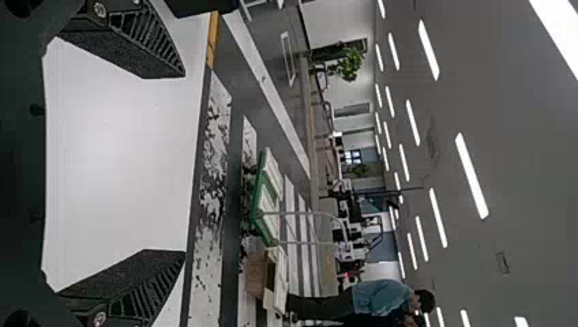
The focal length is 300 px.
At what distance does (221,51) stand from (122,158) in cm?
273.4

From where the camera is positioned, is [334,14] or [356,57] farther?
[334,14]

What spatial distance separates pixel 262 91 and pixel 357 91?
7969 millimetres

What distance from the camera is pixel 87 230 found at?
0.37 metres

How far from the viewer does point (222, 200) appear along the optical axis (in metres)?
2.43

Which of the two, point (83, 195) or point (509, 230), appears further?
point (509, 230)

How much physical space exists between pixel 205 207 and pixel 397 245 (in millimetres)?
11311

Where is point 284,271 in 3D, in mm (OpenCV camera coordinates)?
(-103, 1201, 3236)

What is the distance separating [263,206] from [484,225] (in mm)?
3262

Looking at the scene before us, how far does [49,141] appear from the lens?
34.6 centimetres

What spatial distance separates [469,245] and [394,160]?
20.287ft

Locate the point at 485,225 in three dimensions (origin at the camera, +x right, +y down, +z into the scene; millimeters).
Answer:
(2640, 870, 4031)

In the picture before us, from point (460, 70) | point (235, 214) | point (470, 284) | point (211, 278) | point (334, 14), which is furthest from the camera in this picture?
point (334, 14)

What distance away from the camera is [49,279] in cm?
32.2

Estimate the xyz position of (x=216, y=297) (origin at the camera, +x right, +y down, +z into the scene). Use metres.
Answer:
(-0.549, 0.960, 2.085)

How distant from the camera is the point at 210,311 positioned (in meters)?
1.99

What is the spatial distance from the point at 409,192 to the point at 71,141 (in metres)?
9.47

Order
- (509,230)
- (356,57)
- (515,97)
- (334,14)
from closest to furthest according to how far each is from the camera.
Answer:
1. (515,97)
2. (509,230)
3. (356,57)
4. (334,14)

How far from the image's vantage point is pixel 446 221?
233.21 inches

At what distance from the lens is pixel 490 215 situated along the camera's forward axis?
3.86 m

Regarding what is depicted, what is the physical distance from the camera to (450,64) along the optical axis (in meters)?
4.54

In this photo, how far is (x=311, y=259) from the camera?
19.349 ft
